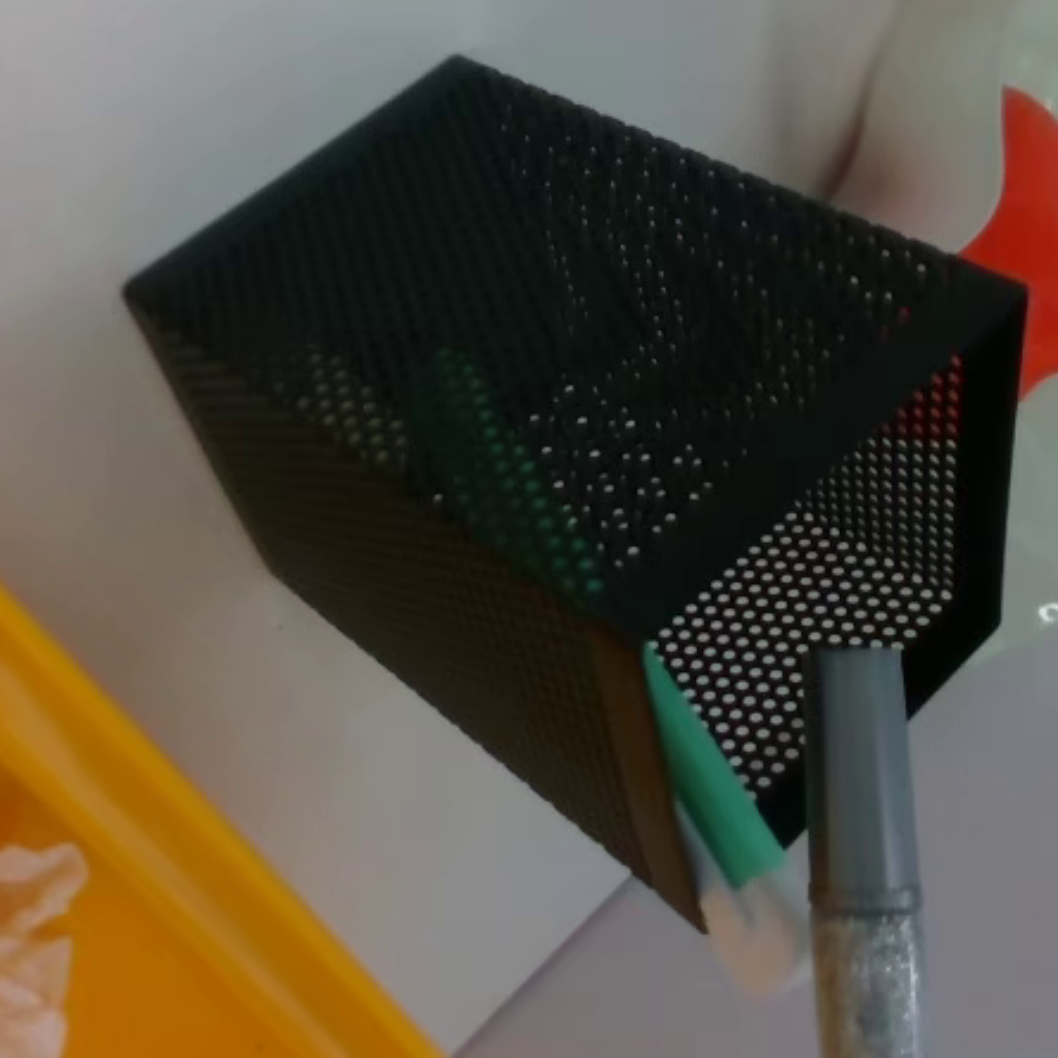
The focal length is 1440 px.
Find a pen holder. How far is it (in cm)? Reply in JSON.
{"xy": [555, 398], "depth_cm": 18.3}
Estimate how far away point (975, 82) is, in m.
0.287
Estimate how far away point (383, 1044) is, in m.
0.148
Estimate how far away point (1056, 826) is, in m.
0.419
